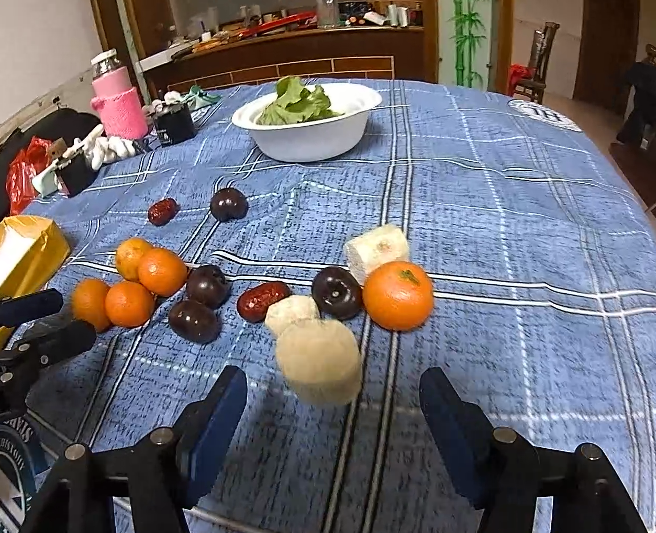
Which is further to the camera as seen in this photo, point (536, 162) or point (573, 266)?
point (536, 162)

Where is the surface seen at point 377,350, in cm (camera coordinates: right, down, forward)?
(2.5, 4.2, 15.7)

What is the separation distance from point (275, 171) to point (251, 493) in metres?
0.26

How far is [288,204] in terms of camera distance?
0.744ft

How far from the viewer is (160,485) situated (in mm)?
50

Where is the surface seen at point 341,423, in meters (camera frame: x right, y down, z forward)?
(0.006, 0.070, 0.132)

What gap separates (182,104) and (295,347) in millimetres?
420

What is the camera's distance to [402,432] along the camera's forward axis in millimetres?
126

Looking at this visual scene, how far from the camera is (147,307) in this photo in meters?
0.18

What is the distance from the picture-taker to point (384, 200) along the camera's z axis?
0.756 ft

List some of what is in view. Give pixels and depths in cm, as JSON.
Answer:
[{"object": "red date", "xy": [263, 299], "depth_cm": 17.0}, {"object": "single orange", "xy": [397, 295], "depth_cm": 14.8}, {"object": "bench", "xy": [507, 220], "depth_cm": 21.0}, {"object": "pale peeled chunk", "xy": [319, 361], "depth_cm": 12.3}]

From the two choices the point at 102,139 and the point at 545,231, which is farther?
the point at 102,139

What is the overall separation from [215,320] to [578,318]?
214mm

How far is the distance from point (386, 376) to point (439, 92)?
442 mm

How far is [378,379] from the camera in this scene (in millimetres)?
146

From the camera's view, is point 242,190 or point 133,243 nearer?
point 133,243

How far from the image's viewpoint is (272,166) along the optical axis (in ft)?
1.00

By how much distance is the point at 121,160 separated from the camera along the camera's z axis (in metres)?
0.39
